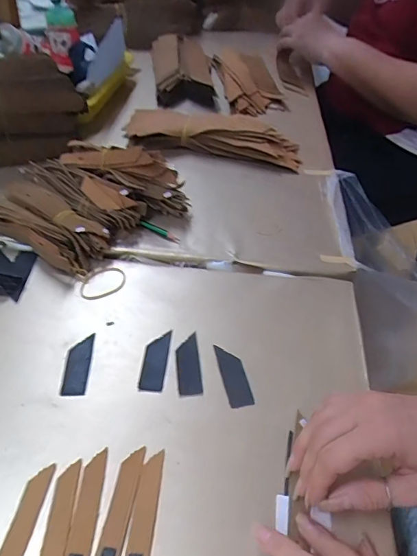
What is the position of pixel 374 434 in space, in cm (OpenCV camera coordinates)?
(10.7, 10.0, 27.9)

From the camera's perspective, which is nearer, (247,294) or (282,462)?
(282,462)

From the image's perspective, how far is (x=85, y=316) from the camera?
435 millimetres

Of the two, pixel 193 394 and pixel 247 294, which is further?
pixel 247 294

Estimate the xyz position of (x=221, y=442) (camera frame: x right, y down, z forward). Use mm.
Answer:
(10, 133, 352)

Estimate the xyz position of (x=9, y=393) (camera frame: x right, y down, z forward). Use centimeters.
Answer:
(-17.2, 10.0, 37.5)

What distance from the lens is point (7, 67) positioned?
21.79 inches

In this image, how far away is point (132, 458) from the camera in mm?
340

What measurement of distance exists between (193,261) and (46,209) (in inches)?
7.29

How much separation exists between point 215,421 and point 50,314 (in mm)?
200

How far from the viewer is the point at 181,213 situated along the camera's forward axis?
54.5 cm

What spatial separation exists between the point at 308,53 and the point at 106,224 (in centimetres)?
59.4

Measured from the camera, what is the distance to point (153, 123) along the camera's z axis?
66.1 cm

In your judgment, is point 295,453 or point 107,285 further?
point 107,285

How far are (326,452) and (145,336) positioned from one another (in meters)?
0.20

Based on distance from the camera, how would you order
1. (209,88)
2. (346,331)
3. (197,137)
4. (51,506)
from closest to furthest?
1. (51,506)
2. (346,331)
3. (197,137)
4. (209,88)

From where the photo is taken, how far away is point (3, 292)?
0.45 metres

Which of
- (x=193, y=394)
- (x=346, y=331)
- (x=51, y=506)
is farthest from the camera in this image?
(x=346, y=331)

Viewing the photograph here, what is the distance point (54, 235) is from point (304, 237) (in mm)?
286

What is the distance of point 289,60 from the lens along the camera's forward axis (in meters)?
0.91

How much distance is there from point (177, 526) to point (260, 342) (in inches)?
7.02

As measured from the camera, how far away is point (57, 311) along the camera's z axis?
0.44 metres

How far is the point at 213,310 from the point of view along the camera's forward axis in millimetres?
447
